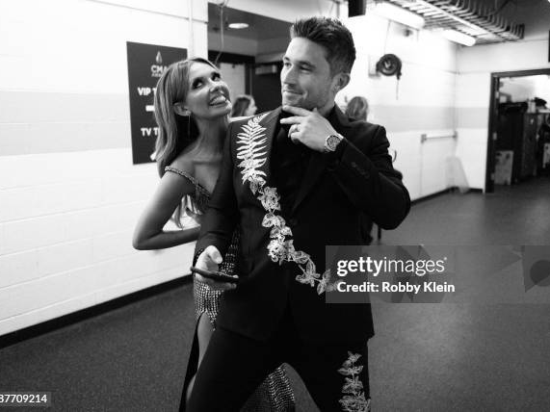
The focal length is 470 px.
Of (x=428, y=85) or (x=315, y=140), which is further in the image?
(x=428, y=85)

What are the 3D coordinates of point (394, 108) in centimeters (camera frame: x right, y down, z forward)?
(183, -150, 729)

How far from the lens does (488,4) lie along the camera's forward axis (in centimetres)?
788

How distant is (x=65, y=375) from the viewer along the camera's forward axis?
8.82ft

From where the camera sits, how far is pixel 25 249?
308 cm

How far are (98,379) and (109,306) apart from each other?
1060 millimetres

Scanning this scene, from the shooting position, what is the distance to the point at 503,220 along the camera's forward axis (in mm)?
6614

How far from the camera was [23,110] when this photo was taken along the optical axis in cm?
299

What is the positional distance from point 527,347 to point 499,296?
3.03 feet

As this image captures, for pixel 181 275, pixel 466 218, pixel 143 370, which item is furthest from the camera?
pixel 466 218

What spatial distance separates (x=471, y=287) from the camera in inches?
161

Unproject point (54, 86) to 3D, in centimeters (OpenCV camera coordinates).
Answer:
(-146, -79, 314)

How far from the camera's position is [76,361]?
9.38 ft

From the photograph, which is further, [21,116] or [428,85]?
[428,85]

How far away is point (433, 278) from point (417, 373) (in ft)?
6.27

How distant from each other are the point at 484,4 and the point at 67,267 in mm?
7131

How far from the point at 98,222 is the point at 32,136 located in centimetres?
77

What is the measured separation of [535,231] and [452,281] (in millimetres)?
2331

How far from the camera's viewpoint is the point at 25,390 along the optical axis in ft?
8.35

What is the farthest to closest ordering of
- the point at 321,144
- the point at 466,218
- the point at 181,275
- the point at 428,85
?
1. the point at 428,85
2. the point at 466,218
3. the point at 181,275
4. the point at 321,144

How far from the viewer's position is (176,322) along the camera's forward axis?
3420 mm

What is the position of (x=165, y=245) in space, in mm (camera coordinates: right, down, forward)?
(-401, 146, 1732)

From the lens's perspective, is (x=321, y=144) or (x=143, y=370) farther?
(x=143, y=370)
